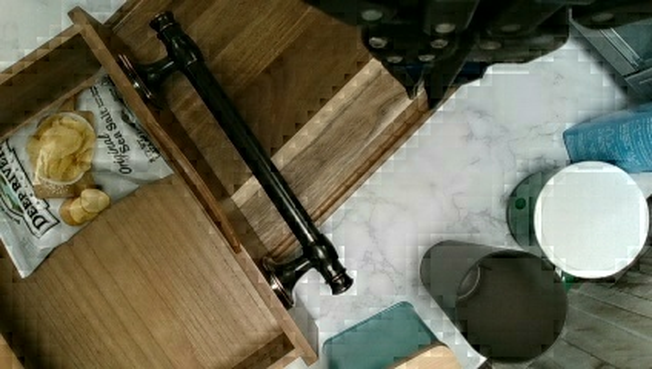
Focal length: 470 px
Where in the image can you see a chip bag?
column 57, row 168
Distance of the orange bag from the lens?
no orange bag in view
